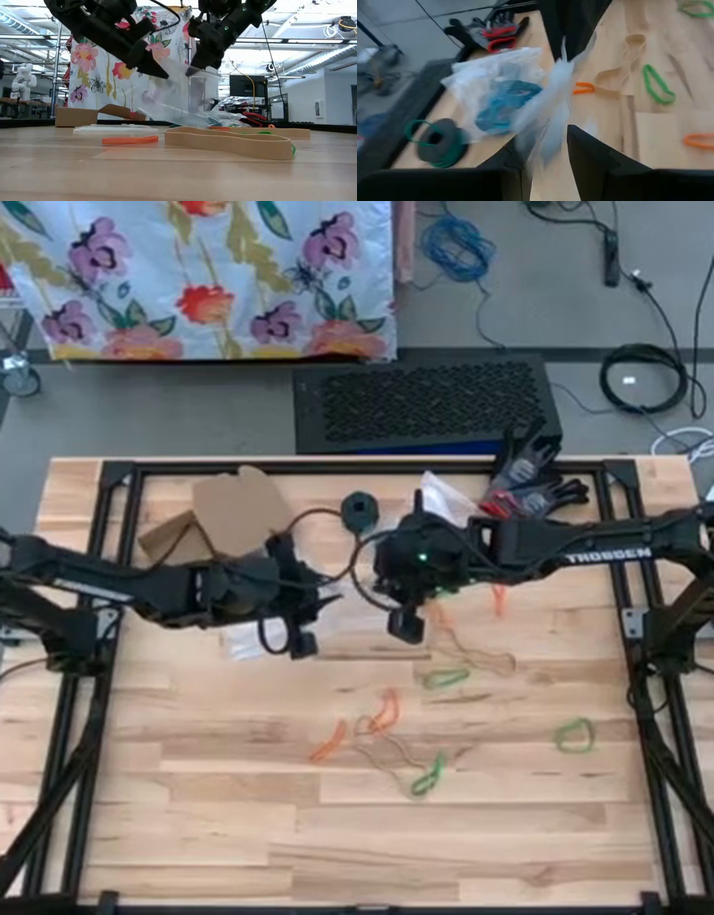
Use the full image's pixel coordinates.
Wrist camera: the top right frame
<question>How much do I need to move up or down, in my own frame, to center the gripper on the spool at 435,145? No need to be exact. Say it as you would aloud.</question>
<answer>Nine centimetres down.</answer>
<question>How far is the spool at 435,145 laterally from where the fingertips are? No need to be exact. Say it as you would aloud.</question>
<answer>Fifteen centimetres left.</answer>
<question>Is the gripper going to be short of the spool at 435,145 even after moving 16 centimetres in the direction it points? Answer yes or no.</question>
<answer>No.</answer>
